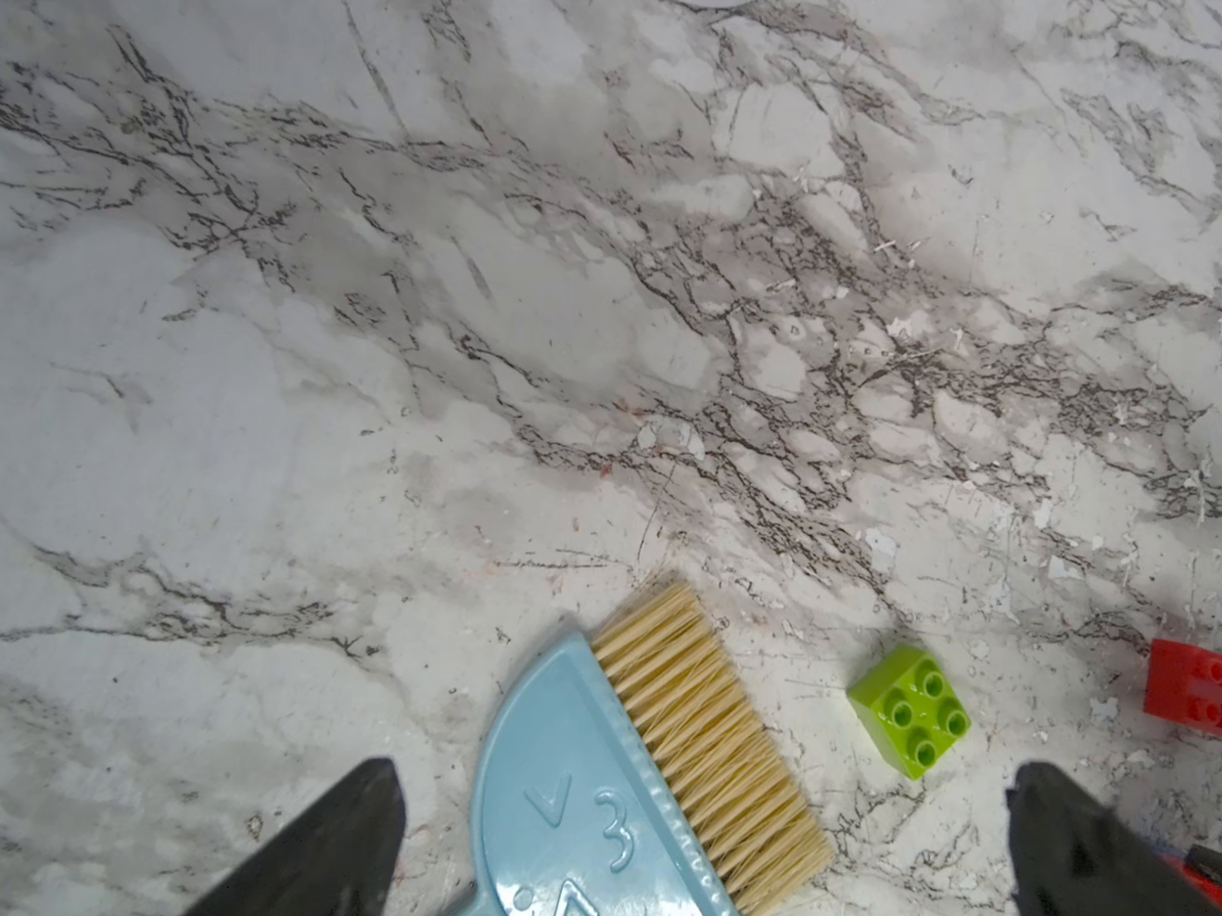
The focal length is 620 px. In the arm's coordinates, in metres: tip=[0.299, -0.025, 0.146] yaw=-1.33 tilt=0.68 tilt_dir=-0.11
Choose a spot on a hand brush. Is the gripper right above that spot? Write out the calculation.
Hand brush: pixel (646, 833)
Spot straight below the gripper: (601, 650)
Error right in the picture ≈ 0.017 m
Error up in the picture ≈ -0.058 m
Picture right, in the arm's axes = (cos(yaw), sin(yaw)) = (cos(-1.33), sin(-1.33)) = (0.238, -0.971)
Picture up, in the arm's axes = (-sin(yaw), cos(yaw)) = (0.971, 0.238)
Move = error right · picture right + error up · picture up = 0.017 · (0.238, -0.971) + (-0.058) · (0.971, 0.238) = (-0.052, -0.030) m
Target = tip + move = (0.299, -0.025) + (-0.052, -0.030) = (0.247, -0.055) m
Distance to move = √((-0.052)² + (-0.030)²) = 0.060 m
Lined up (within 0.02 m)? 0.060 ≥ 0.02, so no
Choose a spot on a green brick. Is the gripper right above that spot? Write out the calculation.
Green brick: pixel (906, 702)
Spot straight below the gripper: (601, 650)
Error right in the picture ≈ 0.108 m
Error up in the picture ≈ -0.019 m
Picture right, in the arm's axes = (cos(yaw), sin(yaw)) = (cos(-1.33), sin(-1.33)) = (0.238, -0.971)
Picture up, in the arm's axes = (-sin(yaw), cos(yaw)) = (0.971, 0.238)
Move = error right · picture right + error up · picture up = 0.108 · (0.238, -0.971) + (-0.019) · (0.971, 0.238) = (0.007, -0.109) m
Target = tip + move = (0.299, -0.025) + (0.007, -0.109) = (0.306, -0.134) m
Distance to move = √(0.007² + (-0.109)²) = 0.109 m
Lined up (within 0.02 m)? 0.109 ≥ 0.02, so no
